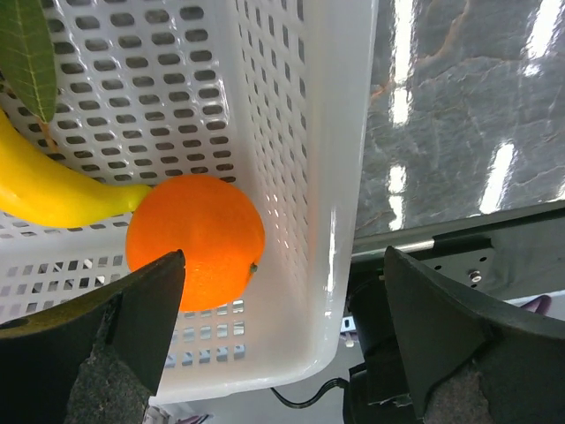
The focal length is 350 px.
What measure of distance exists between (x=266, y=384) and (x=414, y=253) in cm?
17.3

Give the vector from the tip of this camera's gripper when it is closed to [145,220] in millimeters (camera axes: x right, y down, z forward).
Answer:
(-70, -15, 25)

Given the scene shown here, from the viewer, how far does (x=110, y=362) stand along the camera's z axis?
0.085 metres

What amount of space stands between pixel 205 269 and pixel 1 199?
10.8 centimetres

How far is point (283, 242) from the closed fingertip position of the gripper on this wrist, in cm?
3.9

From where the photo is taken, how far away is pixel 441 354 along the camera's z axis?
93 mm

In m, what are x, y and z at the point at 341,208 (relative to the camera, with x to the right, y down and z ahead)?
(0.017, -0.001, 0.111)

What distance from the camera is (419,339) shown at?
108 millimetres

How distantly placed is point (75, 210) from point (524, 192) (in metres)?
0.311

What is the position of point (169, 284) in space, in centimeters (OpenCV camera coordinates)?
(-4.4, 2.7, 12.8)

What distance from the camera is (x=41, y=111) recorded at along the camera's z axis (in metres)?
0.170

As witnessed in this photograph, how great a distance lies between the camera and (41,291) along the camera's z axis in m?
0.229

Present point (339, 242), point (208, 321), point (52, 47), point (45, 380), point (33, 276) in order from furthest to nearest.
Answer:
point (33, 276)
point (208, 321)
point (52, 47)
point (339, 242)
point (45, 380)

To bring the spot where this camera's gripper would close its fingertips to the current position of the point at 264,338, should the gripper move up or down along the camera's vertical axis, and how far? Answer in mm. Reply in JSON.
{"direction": "down", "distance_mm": 52}

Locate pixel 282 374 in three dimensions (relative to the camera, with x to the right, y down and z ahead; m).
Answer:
(-0.003, 0.088, 0.188)

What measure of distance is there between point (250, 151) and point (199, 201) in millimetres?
45

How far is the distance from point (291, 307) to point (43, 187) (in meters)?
0.147

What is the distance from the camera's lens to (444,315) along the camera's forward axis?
9.1 centimetres

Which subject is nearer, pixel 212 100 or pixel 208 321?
pixel 212 100

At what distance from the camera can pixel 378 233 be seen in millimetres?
279

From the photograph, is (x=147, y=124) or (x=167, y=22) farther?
(x=147, y=124)

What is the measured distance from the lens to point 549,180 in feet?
0.851

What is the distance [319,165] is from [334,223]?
0.024 m

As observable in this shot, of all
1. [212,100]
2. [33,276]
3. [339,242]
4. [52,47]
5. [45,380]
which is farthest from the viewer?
[33,276]

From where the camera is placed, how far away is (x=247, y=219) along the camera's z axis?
19.0 cm

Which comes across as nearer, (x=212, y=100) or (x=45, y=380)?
(x=45, y=380)

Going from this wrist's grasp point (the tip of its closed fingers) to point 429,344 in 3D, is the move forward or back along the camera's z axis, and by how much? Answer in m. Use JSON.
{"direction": "back", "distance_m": 0.048}
